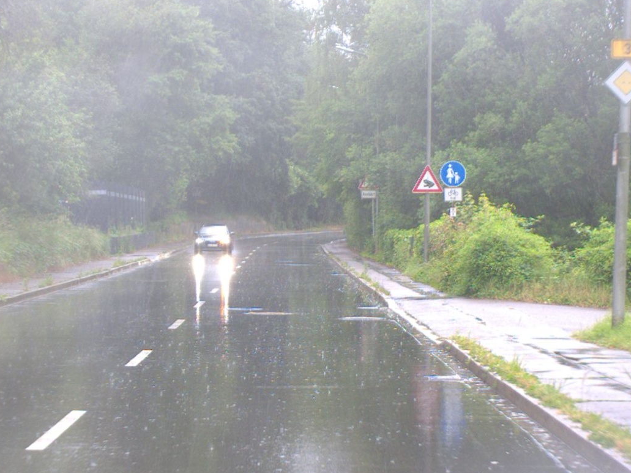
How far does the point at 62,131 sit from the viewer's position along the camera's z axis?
2291 inches

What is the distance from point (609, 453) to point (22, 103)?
1804 inches

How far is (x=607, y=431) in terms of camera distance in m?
14.5

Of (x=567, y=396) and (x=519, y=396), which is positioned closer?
(x=567, y=396)

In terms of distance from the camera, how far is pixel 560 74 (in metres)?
71.2

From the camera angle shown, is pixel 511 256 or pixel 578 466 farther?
pixel 511 256

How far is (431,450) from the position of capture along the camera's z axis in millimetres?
56101

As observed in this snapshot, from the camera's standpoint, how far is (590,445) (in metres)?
14.7

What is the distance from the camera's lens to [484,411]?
48.6 metres

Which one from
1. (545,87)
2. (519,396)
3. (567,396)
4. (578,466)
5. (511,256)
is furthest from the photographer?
(545,87)

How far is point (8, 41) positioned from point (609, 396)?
3735 centimetres

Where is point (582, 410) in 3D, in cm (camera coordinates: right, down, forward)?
(208, 134, 1630)

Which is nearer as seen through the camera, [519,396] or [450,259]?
[519,396]

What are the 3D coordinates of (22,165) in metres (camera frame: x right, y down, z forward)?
(-8.16, -1.97, 58.46)

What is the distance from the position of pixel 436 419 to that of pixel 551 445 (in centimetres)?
3895

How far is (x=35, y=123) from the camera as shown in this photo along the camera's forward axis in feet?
188

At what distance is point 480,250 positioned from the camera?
42.8 metres

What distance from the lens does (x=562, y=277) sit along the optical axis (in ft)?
136

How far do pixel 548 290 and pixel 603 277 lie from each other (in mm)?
1099

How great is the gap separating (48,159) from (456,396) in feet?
47.0

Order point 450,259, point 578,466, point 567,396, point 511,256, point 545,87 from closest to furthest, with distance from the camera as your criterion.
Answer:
1. point 578,466
2. point 567,396
3. point 511,256
4. point 450,259
5. point 545,87

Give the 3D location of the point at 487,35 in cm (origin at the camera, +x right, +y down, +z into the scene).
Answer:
(595, -691, 7259)

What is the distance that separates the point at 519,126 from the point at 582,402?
53.4 meters
